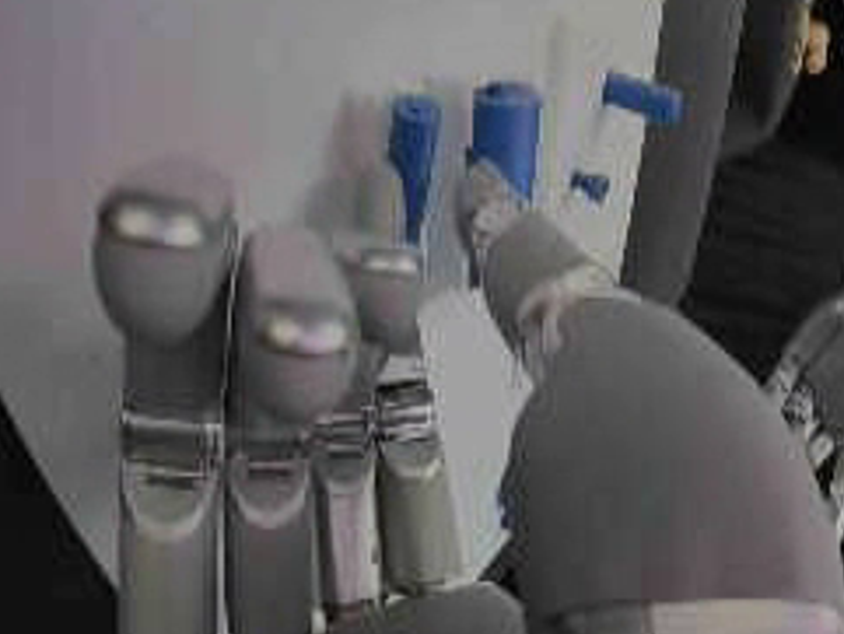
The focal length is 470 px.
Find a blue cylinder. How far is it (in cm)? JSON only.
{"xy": [506, 110], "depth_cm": 14.0}
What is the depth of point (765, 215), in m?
1.685
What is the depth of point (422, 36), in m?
0.139
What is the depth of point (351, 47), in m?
0.122
